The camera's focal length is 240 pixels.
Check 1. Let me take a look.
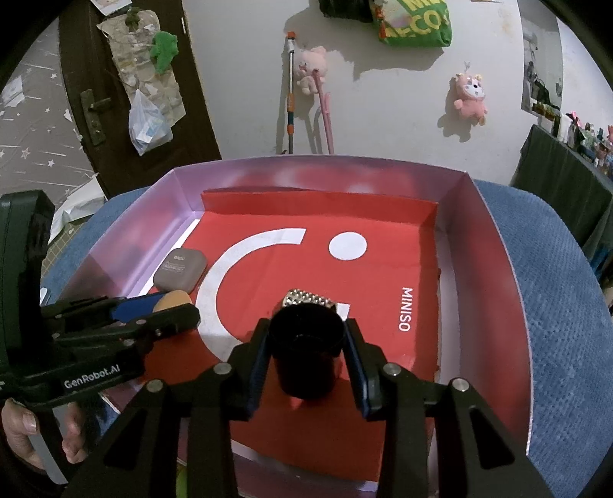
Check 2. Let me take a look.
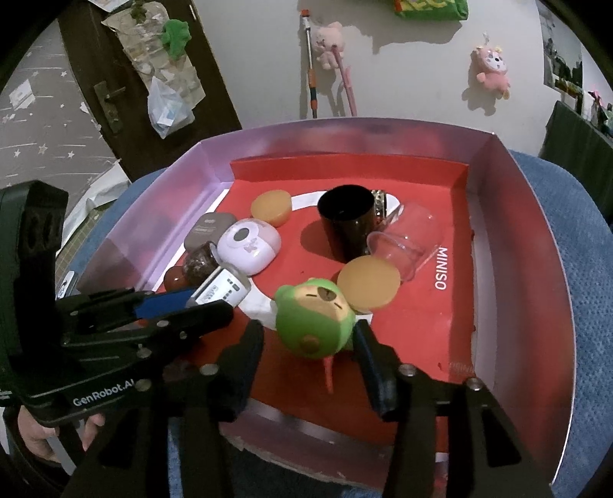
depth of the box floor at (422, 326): 0.124 m
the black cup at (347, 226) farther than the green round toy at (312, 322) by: 0.032 m
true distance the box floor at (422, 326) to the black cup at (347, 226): 0.074 m
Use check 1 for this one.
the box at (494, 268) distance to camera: 0.101 m
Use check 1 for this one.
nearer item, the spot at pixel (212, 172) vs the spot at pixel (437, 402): the spot at pixel (437, 402)
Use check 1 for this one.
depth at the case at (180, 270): 0.189 m
